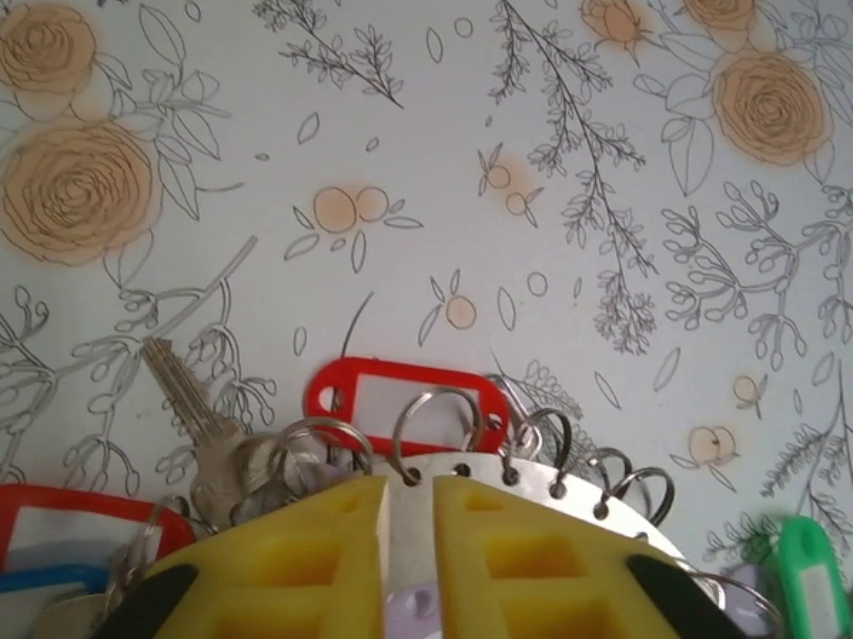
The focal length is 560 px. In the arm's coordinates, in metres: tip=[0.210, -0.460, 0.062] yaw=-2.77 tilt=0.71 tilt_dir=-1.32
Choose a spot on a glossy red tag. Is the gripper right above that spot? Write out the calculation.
Glossy red tag: pixel (337, 378)
Spot straight below the gripper: (396, 486)
Offset right in the image: about -0.014 m
Offset up in the image: about 0.025 m
Image right, in the arm's axes = (cos(yaw), sin(yaw)) = (cos(-2.77), sin(-2.77)) = (-0.932, -0.363)
Image up, in the arm's axes = (-sin(yaw), cos(yaw)) = (0.363, -0.932)
Move = offset right * image right + offset up * image up = -0.014 * (-0.932, -0.363) + 0.025 * (0.363, -0.932) = (0.022, -0.018) m
Target = tip + move = (0.210, -0.460) + (0.022, -0.018) = (0.232, -0.478) m
Length of the move = sqrt(0.022^2 + (-0.018)^2) = 0.028 m
Lined up (within 0.02 m)? 0.028 >= 0.02, so no
